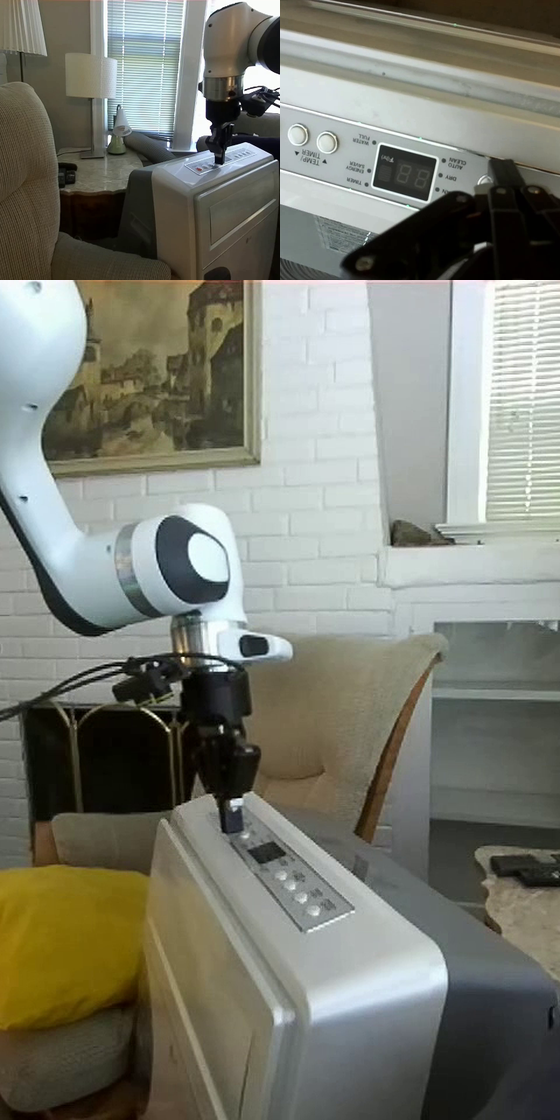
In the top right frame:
Question: Please determine whether pixel (489, 202) is closer to the camera than the dark display @ (405, 172).
Answer: yes

Question: What is the distance between the camera and pixel (495, 56) (centimetres)? Leave out the unit.
Answer: 22.3

Question: What distance separates pixel (417, 74) from the camera (centimetres)? Leave out the unit.
Answer: 19.9

